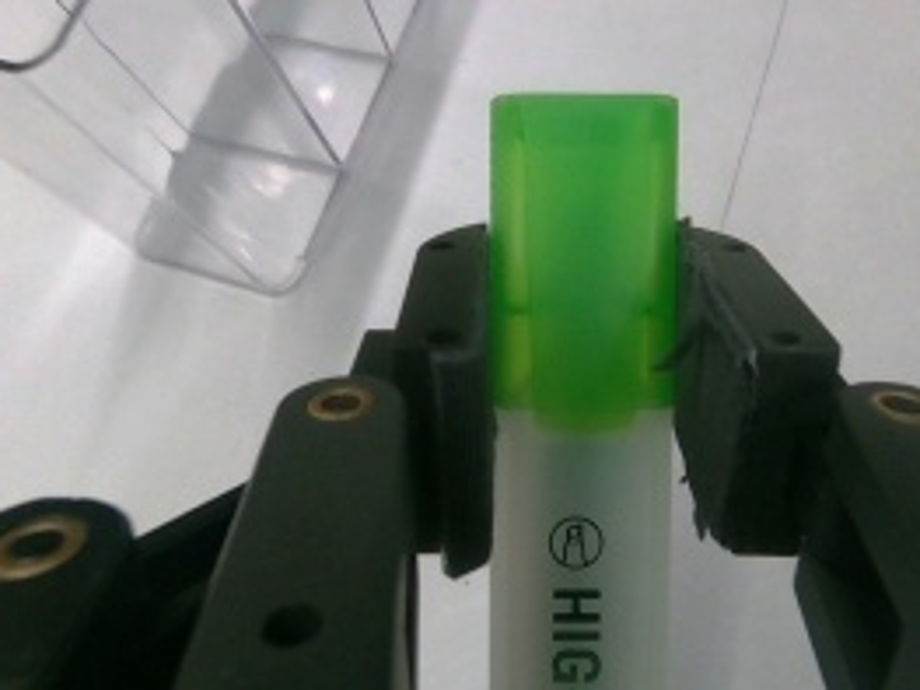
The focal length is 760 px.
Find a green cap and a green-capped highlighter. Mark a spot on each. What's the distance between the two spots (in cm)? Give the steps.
Green cap: pixel (585, 239), depth ≈ 8.9 cm
Green-capped highlighter: pixel (592, 429), depth ≈ 9.2 cm
Difference in the image plane ≈ 2.2 cm
Depth difference = 9.2 - 8.9 = 0.3 cm
Straight-line distance = √(difference in the image plane² + depth difference²) = √(2.2² + 0.3²) = 2.2 cm
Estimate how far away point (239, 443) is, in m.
0.21
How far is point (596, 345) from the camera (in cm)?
9.1
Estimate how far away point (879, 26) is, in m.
0.22
